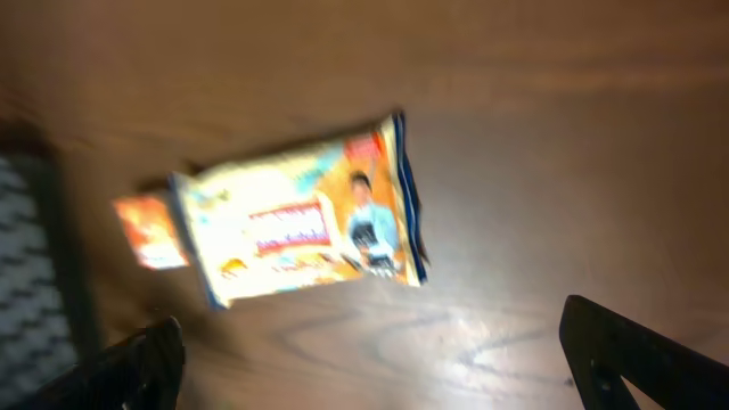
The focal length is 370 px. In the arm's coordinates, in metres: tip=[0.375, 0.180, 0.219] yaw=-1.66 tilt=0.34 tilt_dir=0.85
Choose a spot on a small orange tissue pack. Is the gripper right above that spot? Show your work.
Small orange tissue pack: pixel (148, 231)
Where the gripper would land: (437, 186)
Offset right in the picture ≈ -0.274 m
Offset up in the picture ≈ -0.056 m
Picture right, in the arm's axes = (cos(yaw), sin(yaw)) = (cos(-1.66), sin(-1.66)) = (-0.089, -0.996)
Picture up, in the arm's axes = (-sin(yaw), cos(yaw)) = (0.996, -0.089)
Move = offset right × picture right + offset up × picture up = -0.274 × (-0.089, -0.996) + (-0.056) × (0.996, -0.089) = (-0.031, 0.278) m
Goal = tip + move = (0.375, 0.180) + (-0.031, 0.278) = (0.344, 0.458) m
Length of the move = √((-0.031)² + 0.278²) = 0.280 m
Lined up (within 0.02 m)? 0.280 ≥ 0.02, so no
